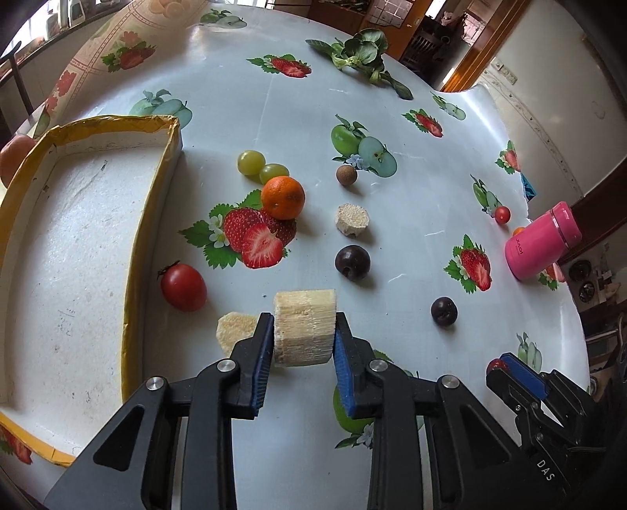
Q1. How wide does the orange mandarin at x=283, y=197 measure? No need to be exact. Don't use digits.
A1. Four centimetres.

